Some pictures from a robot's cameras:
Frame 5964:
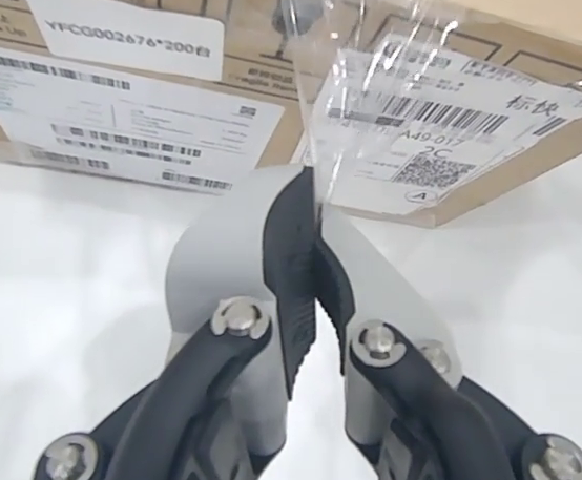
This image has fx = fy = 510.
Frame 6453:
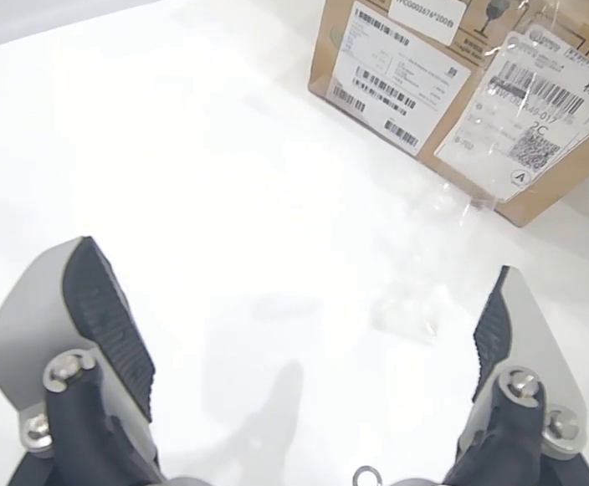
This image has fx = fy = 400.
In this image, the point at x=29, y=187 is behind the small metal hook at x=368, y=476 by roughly 0.055 metres.
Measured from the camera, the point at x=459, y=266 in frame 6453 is 0.321 metres away.
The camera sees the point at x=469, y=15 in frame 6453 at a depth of 0.251 metres.
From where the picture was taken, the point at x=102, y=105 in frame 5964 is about 0.175 metres away.
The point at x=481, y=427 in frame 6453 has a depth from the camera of 0.078 metres.
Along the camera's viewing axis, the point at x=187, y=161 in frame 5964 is 0.217 metres out.
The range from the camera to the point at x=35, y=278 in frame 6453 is 0.085 metres.
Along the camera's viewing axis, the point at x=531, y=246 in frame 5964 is 0.299 metres out.
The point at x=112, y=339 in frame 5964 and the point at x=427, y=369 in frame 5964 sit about 0.179 metres from each other.
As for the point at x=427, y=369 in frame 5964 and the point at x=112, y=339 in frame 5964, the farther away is the point at x=112, y=339 in frame 5964.
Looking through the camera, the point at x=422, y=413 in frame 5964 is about 0.078 metres away.
